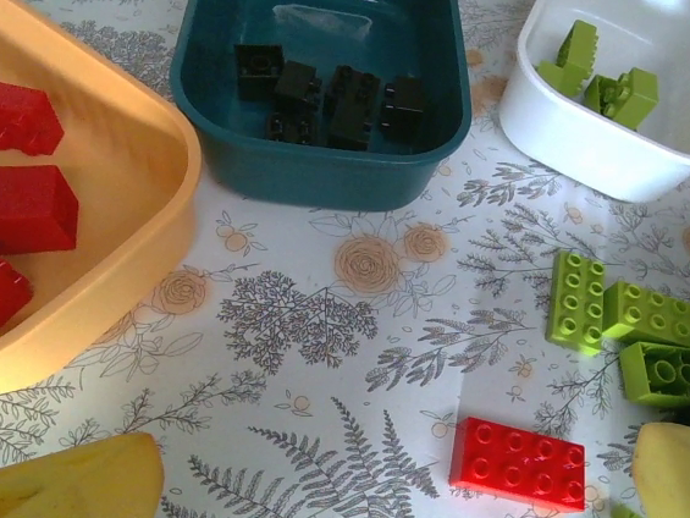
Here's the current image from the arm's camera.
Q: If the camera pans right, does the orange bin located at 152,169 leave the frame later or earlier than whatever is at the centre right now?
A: earlier
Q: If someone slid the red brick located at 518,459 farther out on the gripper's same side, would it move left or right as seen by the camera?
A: right
